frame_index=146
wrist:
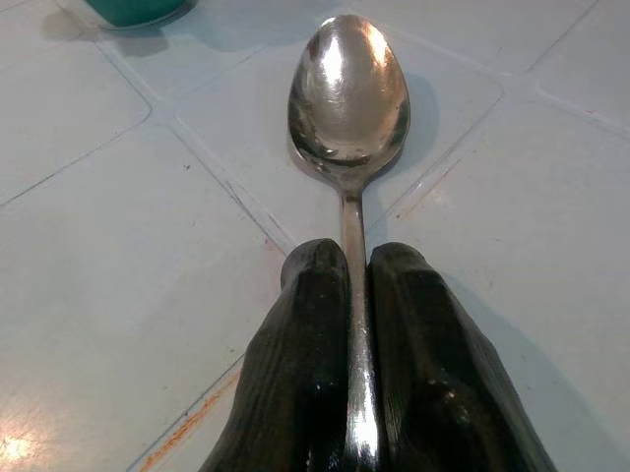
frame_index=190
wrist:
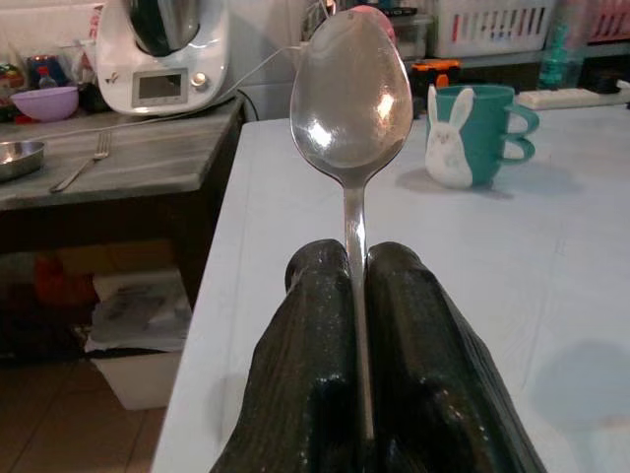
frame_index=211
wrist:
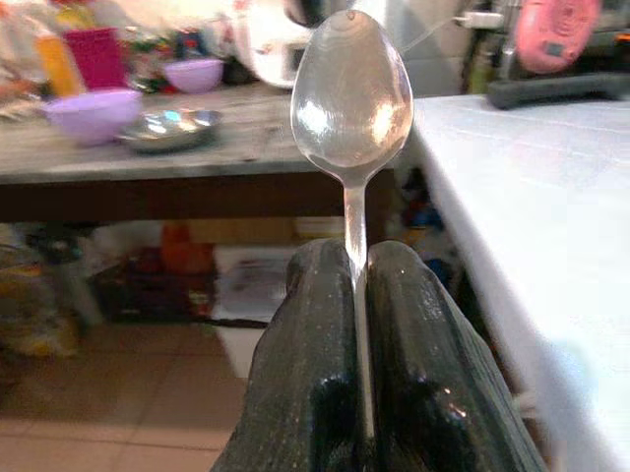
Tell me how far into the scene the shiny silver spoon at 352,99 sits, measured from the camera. approximately 12.0 centimetres
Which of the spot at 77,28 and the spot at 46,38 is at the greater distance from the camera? the spot at 77,28
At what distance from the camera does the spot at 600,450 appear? approximately 16.2 centimetres
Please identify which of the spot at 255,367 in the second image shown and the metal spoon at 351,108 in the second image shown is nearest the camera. the spot at 255,367 in the second image shown
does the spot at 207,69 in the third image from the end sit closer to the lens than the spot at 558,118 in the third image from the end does nope
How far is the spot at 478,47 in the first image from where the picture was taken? approximately 16.3 centimetres
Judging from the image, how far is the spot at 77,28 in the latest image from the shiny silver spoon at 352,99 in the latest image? approximately 118.5 centimetres
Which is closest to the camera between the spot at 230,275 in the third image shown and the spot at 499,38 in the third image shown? the spot at 499,38 in the third image shown
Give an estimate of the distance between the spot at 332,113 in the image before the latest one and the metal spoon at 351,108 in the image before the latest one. approximately 0.6 centimetres
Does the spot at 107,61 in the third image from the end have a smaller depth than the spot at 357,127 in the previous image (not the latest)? nope
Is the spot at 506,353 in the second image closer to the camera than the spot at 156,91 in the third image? yep
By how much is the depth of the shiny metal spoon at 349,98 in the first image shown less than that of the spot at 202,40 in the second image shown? 73.6 centimetres
